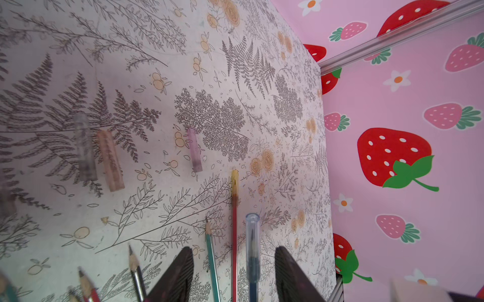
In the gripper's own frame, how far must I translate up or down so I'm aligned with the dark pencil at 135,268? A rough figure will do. down: 0.06 m
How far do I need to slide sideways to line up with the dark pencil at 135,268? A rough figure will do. left: 0.09 m
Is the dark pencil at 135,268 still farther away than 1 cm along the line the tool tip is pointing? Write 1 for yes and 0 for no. 1
